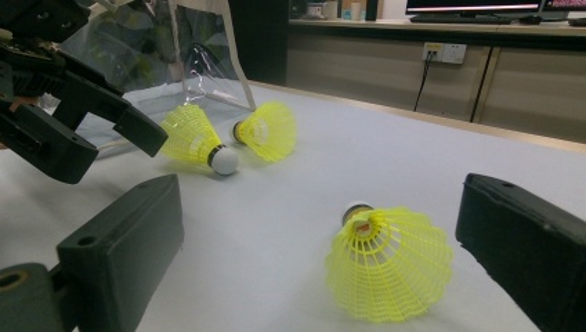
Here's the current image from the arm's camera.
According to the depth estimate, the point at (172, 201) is 8.6 centimeters from the camera.
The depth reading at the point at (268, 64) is 119.9 centimeters.
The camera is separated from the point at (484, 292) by 17.7 centimeters.
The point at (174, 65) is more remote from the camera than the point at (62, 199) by 12.6 centimeters.
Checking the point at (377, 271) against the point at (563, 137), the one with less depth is the point at (377, 271).
